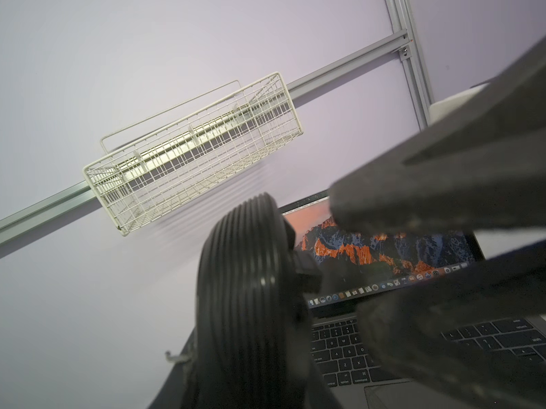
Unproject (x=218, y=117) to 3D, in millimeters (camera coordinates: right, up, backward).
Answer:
(-101, 150, -411)

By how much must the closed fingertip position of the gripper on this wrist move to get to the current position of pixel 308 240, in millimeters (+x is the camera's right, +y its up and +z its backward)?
(75, -15, -352)

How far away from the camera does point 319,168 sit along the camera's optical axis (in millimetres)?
535

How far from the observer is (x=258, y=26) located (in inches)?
17.32

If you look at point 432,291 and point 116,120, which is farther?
point 116,120

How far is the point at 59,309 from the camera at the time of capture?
1.188 feet

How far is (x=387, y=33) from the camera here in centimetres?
56.6

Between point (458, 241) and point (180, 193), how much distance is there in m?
0.467

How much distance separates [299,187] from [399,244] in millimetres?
211

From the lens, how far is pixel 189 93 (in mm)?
401

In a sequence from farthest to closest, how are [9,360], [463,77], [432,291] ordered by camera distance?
1. [463,77]
2. [9,360]
3. [432,291]

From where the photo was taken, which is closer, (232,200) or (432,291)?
(432,291)

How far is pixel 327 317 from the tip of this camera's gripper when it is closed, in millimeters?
382

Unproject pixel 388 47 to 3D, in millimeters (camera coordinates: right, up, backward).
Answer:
(258, 334, -549)

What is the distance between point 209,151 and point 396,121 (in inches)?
18.63

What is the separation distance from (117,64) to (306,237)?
1.417ft

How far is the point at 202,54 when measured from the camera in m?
0.404

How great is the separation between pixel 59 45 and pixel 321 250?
53.8cm

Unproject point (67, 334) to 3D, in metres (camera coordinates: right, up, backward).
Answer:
(-0.363, -0.216, -0.370)

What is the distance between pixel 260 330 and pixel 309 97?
0.526 metres

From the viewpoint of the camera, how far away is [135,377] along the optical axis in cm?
42.0

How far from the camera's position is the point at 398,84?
1.962 ft

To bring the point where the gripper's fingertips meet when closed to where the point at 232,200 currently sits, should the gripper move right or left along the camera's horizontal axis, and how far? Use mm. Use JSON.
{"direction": "left", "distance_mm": 74}

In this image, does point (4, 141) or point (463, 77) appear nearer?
point (4, 141)

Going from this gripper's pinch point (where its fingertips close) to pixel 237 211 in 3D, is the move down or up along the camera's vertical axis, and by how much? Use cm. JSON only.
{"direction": "up", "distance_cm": 4.8}

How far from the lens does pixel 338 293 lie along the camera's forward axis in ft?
1.426

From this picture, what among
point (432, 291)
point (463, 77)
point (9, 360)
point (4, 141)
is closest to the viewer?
point (432, 291)
